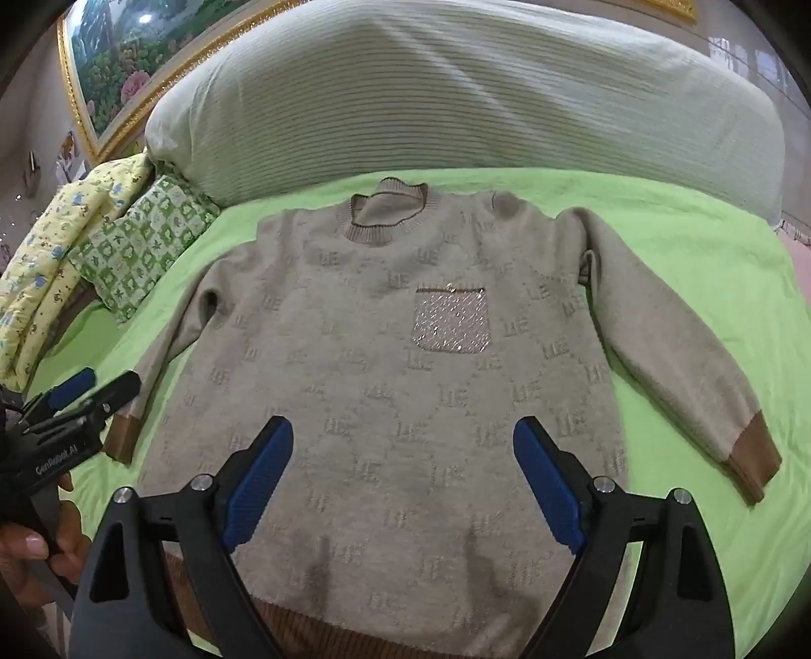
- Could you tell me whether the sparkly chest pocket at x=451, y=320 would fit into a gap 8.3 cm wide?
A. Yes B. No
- A
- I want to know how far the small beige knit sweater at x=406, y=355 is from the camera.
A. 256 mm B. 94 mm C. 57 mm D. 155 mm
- A
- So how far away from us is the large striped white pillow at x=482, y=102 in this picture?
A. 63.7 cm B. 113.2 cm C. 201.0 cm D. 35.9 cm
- D
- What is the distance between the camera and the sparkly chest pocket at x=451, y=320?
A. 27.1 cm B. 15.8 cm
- A
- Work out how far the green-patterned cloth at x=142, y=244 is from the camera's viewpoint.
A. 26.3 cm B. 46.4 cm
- B
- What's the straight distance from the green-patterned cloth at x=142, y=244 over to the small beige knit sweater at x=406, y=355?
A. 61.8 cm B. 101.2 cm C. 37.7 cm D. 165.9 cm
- A
